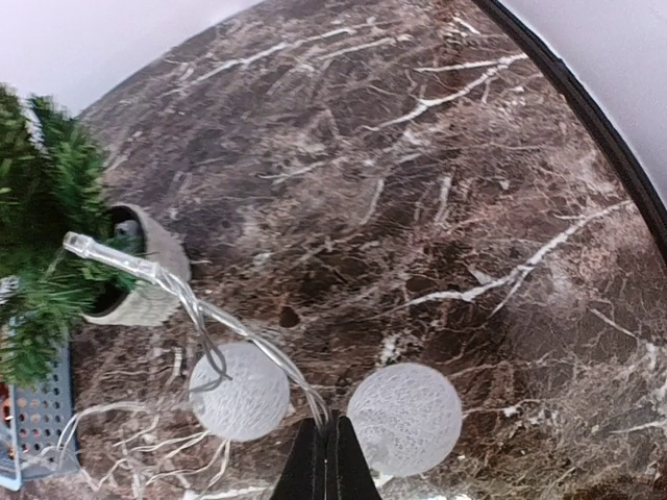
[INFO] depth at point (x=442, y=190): 10.3 inches
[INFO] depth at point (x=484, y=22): 12.1 inches
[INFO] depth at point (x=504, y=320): 8.5 inches
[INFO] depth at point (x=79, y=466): 10.7 inches
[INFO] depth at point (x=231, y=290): 11.3 inches
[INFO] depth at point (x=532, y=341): 8.1 inches
